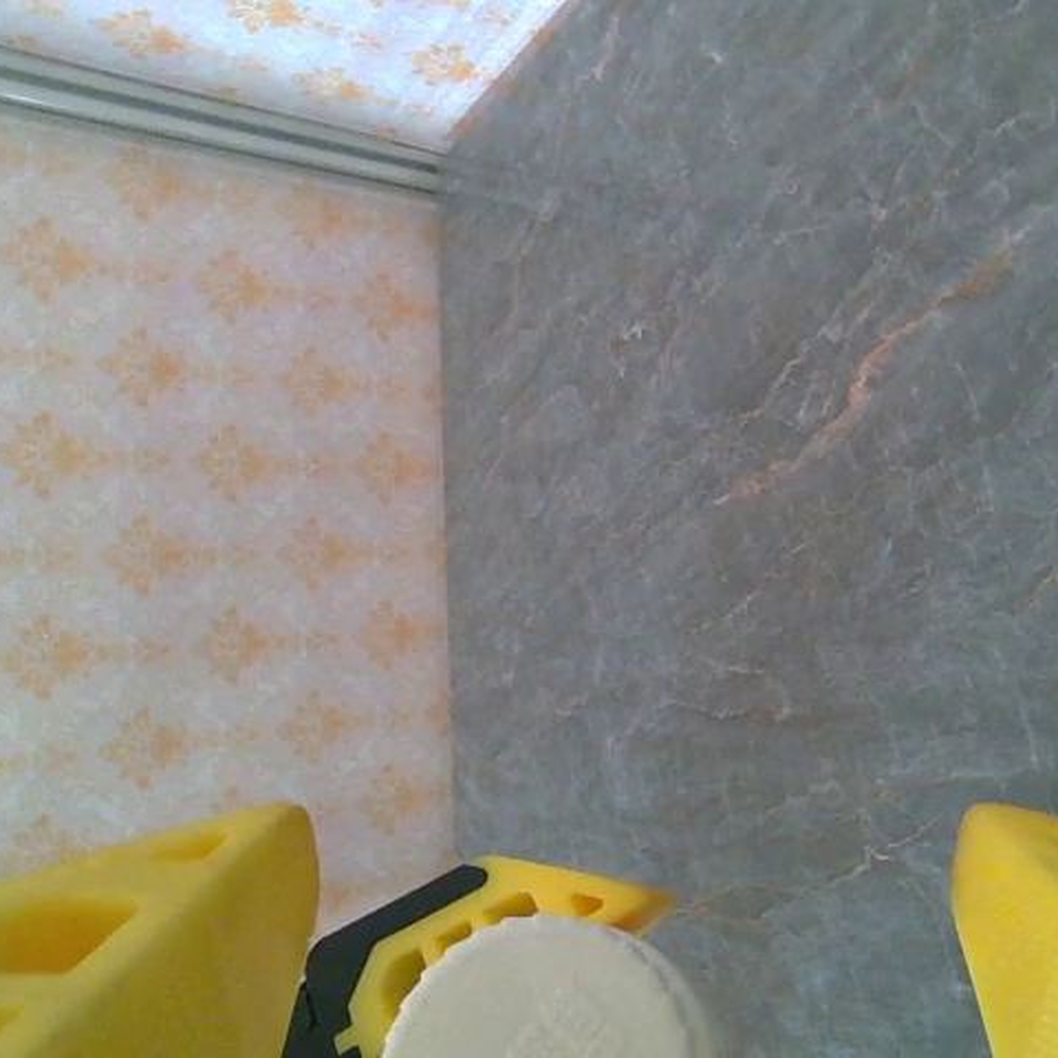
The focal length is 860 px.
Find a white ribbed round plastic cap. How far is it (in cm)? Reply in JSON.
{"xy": [543, 986], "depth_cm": 11.2}
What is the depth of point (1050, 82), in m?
0.27
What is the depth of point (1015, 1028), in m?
0.08
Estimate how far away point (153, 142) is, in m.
0.65
